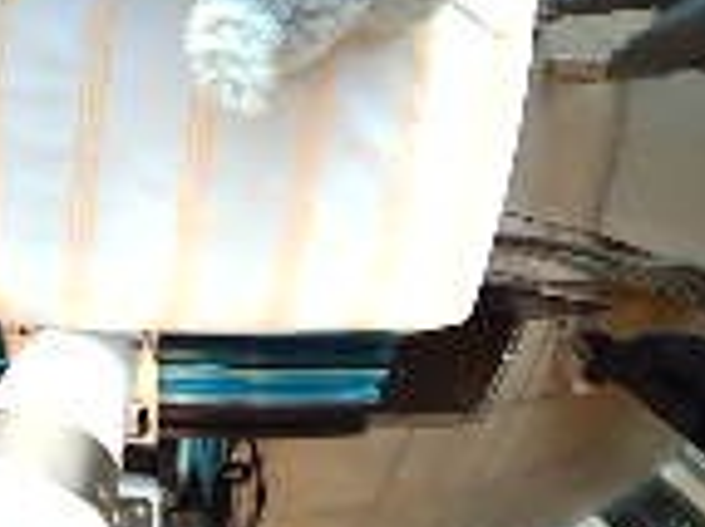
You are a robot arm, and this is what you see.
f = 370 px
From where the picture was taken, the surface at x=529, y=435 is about 110 cm away.
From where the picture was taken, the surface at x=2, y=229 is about 16 cm away.
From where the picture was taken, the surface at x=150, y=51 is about 15 cm away.
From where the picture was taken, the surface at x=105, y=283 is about 18 cm away.
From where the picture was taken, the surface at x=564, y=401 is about 109 cm away.
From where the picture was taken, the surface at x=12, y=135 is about 14 cm away.
